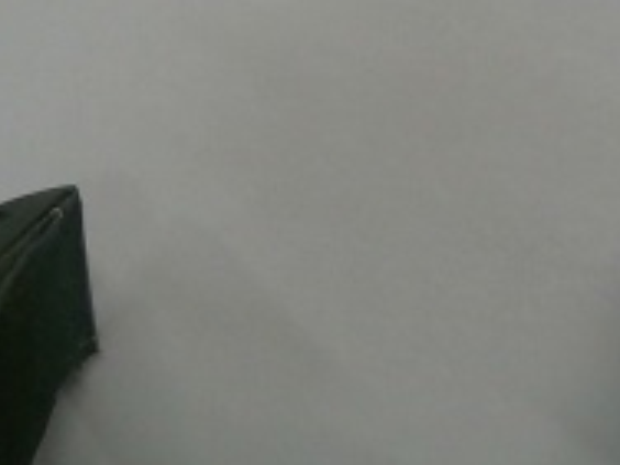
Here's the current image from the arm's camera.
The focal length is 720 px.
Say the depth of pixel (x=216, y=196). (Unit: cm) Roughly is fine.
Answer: 11 centimeters
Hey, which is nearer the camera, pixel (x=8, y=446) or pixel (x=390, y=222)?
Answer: pixel (x=8, y=446)
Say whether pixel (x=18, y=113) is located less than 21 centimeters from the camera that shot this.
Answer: yes
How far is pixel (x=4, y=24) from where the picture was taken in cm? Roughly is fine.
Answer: 13 centimeters
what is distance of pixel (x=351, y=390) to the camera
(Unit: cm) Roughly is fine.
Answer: 10 centimeters
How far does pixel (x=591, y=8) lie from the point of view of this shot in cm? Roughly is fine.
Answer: 13 centimeters
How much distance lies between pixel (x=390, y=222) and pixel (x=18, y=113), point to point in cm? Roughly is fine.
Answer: 7 centimeters
